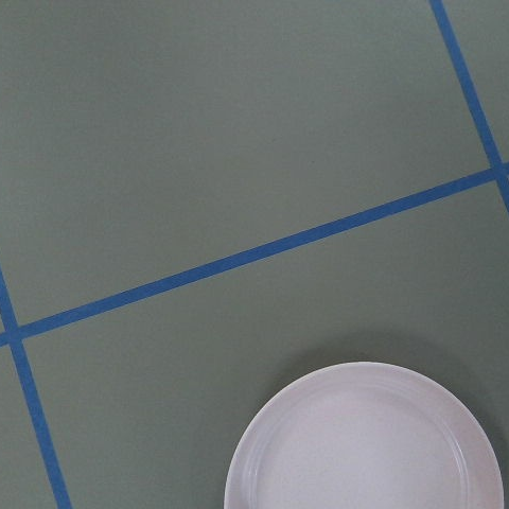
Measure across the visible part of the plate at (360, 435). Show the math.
True span ≈ 17.7 cm
Edge pixels: (243, 435), (485, 435)
Span in pixels = 485 - 243 = 242 px
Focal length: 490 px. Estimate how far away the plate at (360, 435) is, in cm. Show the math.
Depth = focal length * true span / span in pixels = 490 * 17.7 / 242 = 35.8 cm
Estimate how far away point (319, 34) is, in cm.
40.3
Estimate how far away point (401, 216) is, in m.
0.40
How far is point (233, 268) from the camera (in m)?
0.39
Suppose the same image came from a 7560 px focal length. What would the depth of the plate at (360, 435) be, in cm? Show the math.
Depth = focal length * true span / span in pixels = 7560 * 17.7 / 242 = 552.9 cm
